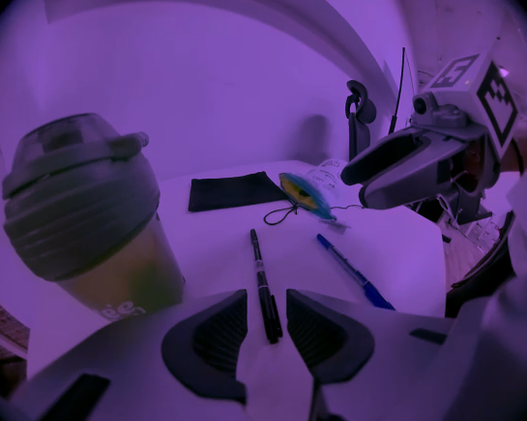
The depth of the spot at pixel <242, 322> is 0.091 meters.
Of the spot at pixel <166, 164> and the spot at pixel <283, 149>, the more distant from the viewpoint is the spot at pixel <283, 149>.
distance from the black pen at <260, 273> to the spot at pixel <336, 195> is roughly 0.215 meters
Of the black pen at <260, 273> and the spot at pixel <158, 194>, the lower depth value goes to the spot at pixel <158, 194>.
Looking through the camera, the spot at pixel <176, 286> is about 0.103 meters away.
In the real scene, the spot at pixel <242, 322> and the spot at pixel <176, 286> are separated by 0.062 meters, point to point.
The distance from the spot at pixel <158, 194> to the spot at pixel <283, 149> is 0.686 meters.
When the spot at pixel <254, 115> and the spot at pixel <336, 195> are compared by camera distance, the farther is the spot at pixel <254, 115>.
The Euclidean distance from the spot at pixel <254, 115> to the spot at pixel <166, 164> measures 0.358 meters.
